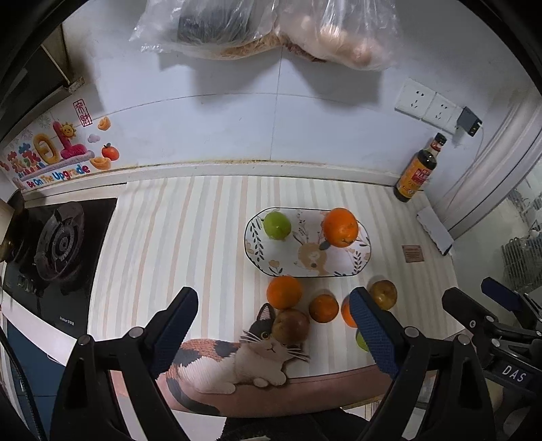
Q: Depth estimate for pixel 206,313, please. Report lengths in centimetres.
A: It's roughly 36 cm from the lens.
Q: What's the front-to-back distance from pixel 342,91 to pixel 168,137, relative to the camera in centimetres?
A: Pixel 168,137 is farther by 8 cm.
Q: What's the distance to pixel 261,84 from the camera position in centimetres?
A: 32 cm, roughly.
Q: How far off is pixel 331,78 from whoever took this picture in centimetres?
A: I'd estimate 31 cm.
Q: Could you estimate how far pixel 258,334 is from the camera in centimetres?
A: It's roughly 35 cm from the lens.
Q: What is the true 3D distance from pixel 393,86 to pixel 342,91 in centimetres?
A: Roughly 12 cm.
